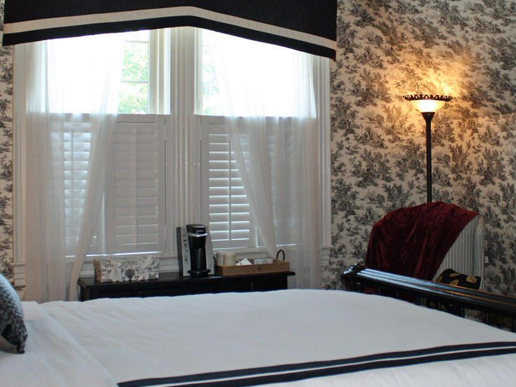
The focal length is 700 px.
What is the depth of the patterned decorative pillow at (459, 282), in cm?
347.3
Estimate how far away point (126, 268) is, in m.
3.746
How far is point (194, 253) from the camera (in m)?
3.904
